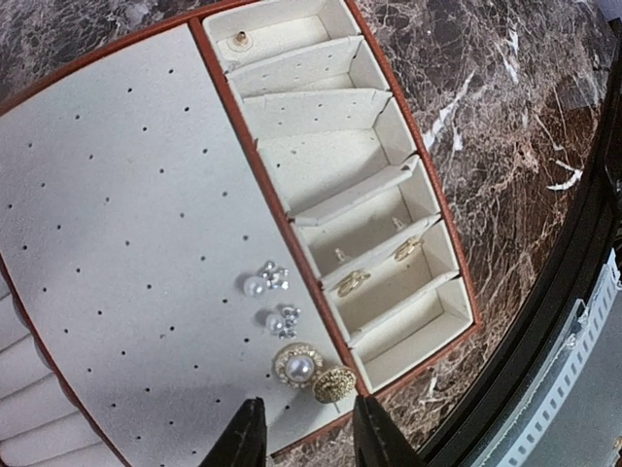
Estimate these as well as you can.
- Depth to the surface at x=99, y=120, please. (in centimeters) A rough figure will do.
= 9
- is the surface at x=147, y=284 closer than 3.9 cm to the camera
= Nope
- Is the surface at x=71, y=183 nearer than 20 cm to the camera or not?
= Yep
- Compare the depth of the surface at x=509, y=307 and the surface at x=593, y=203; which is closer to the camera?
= surface at x=509, y=307
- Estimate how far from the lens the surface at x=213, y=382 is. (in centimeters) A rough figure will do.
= 10
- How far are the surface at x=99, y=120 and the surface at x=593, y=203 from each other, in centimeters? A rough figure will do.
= 31
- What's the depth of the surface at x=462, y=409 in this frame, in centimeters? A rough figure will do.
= 16
